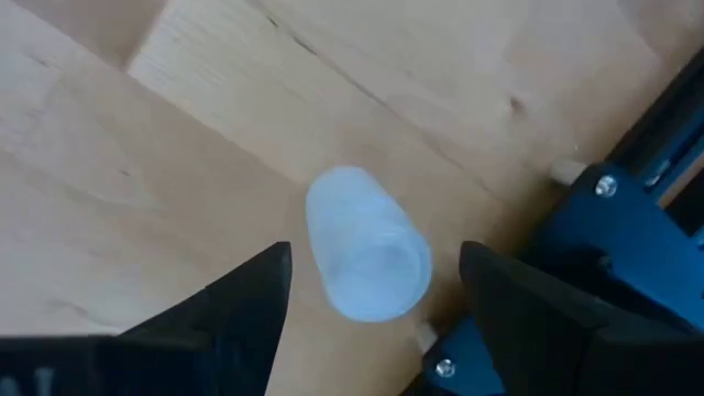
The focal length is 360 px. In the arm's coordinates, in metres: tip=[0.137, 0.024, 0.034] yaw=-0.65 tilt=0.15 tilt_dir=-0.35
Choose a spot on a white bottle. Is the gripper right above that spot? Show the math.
White bottle: at (372, 254)
Spot straight below the gripper: (386, 257)
Gap right in the picture ≈ -0.006 m
Gap up in the picture ≈ 0.006 m
Picture right, in the arm's axes = (cos(yaw), sin(yaw)) = (cos(-0.65), sin(-0.65)) = (0.796, -0.605)
Picture up, in the arm's axes = (-sin(yaw), cos(yaw)) = (0.605, 0.796)
Move = gap right * picture right + gap up * picture up = -0.006 * (0.796, -0.605) + 0.006 * (0.605, 0.796) = (-0.001, 0.008) m
Goal = tip + move = (0.137, 0.024) + (-0.001, 0.008) = (0.136, 0.032) m
Length of the move = sqrt((-0.001)^2 + 0.008^2) = 0.008 m
Lined up (within 0.02 m)? 0.008 < 0.02, so yes
